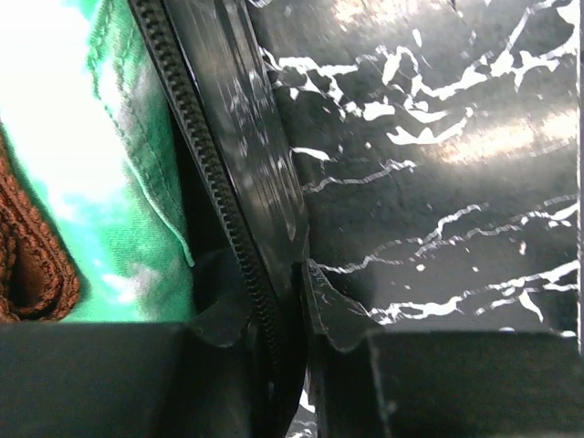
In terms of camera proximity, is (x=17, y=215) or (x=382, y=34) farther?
(x=382, y=34)

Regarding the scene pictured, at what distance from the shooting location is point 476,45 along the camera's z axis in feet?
0.519

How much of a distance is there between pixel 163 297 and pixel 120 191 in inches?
1.56

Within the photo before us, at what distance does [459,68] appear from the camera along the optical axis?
0.163 m

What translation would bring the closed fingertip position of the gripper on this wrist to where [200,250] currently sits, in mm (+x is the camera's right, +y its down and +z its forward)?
(-37, -7, 1)

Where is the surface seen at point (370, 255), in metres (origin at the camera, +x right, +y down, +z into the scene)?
(0.045, 0.019, 0.209)

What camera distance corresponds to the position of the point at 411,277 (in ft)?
0.690

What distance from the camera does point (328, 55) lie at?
0.556ft

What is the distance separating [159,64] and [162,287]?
7.5 centimetres

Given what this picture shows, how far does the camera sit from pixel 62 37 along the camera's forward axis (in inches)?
3.39

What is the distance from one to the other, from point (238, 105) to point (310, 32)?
87mm

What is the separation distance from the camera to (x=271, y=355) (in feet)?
0.317

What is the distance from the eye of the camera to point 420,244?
0.659 ft

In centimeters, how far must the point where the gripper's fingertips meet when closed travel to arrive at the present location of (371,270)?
8.0

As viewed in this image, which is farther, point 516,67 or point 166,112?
point 516,67

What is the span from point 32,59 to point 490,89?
17.6 centimetres

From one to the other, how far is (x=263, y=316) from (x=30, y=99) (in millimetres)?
83

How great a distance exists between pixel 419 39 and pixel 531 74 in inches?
2.09

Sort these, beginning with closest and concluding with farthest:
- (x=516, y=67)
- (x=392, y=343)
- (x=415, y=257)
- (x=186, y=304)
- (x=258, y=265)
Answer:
(x=392, y=343), (x=258, y=265), (x=186, y=304), (x=516, y=67), (x=415, y=257)

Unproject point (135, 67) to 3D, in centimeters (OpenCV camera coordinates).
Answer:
(-4.3, -4.2, 9.7)

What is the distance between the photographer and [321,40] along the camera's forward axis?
0.167 meters

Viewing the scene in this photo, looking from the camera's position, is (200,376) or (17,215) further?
(17,215)

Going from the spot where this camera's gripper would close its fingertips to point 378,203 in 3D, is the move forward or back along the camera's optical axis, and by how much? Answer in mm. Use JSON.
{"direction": "forward", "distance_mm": 46}

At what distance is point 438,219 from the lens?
193 mm

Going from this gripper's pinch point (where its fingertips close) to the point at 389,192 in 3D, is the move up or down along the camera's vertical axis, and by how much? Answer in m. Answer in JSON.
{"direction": "up", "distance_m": 0.035}

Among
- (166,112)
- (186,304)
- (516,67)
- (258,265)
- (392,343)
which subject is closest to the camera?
(392,343)

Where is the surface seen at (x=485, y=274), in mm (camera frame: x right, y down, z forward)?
(110, 30, 202)
